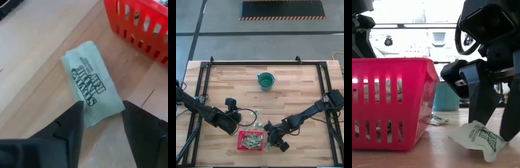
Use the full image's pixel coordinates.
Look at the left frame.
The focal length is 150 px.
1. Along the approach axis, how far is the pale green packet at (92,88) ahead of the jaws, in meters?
Approx. 0.008 meters.
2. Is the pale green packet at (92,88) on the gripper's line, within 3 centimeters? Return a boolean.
True
